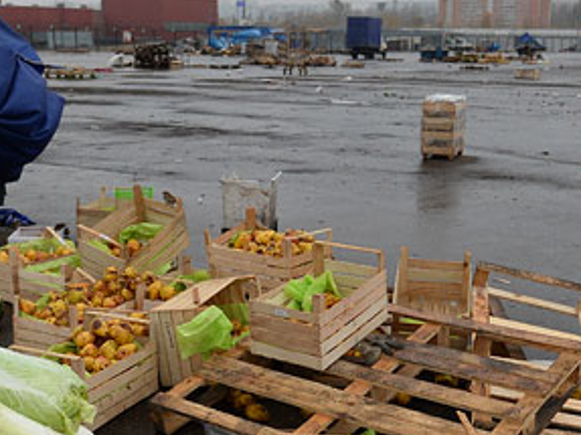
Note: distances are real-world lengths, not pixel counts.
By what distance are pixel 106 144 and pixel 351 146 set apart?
557 centimetres

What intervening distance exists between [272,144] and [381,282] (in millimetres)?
13817

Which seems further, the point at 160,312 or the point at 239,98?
the point at 239,98

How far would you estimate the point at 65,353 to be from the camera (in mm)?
5525

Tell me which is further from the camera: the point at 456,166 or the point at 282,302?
the point at 456,166

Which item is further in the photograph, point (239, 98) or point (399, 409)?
point (239, 98)

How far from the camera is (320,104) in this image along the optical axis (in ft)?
100

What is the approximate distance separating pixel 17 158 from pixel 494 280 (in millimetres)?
5456

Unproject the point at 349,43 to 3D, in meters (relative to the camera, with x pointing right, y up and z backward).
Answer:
(4.84, 14.90, -75.43)

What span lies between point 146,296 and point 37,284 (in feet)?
4.12

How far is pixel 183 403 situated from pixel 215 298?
1.12 m

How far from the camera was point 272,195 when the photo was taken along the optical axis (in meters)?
9.70

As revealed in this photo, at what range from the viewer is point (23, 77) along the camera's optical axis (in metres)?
9.25

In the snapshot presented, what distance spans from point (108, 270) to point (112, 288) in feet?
1.01

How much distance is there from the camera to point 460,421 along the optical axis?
506 centimetres

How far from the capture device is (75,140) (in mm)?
19550

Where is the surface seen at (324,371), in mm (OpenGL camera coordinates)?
(223, -1002, -5354)

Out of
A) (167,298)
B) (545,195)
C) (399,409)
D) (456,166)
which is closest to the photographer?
(399,409)

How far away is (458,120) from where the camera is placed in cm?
1742

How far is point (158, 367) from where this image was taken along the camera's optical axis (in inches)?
226

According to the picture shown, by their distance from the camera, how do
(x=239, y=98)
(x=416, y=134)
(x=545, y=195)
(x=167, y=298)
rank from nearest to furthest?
1. (x=167, y=298)
2. (x=545, y=195)
3. (x=416, y=134)
4. (x=239, y=98)

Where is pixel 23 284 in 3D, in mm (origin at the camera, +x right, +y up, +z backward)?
(-2338, -572, -6996)

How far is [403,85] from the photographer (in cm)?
4124
